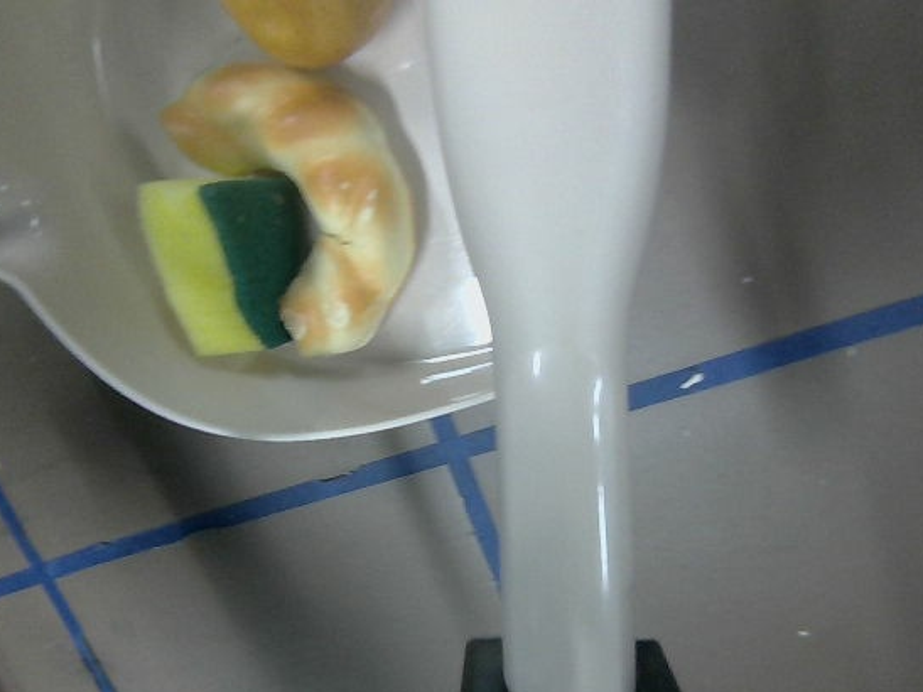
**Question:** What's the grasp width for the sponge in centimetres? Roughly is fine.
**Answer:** 5 cm.

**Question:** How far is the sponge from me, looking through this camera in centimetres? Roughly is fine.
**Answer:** 26 cm.

